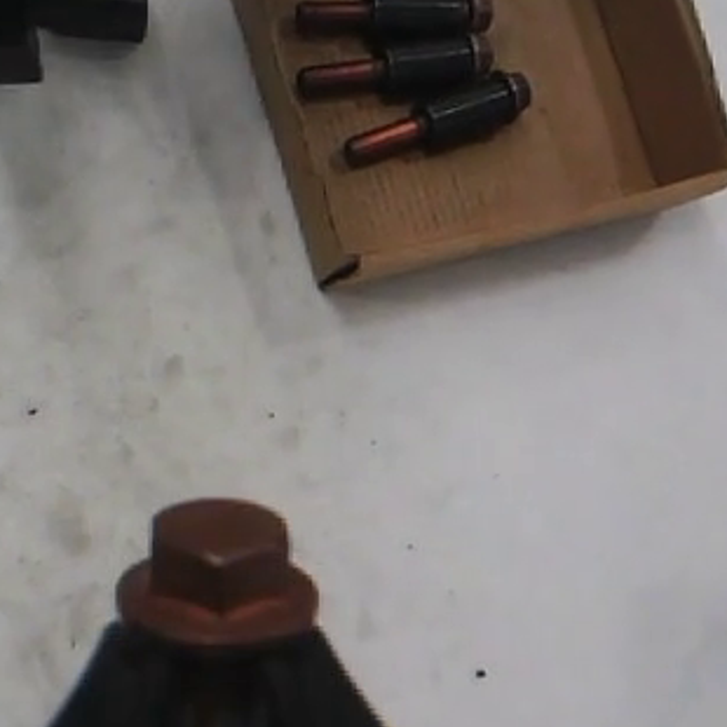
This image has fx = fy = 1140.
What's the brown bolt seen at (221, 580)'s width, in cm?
1.8 centimetres
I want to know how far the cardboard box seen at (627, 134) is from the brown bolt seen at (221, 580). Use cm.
39.8 centimetres
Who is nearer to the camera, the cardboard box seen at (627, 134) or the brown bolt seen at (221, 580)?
the brown bolt
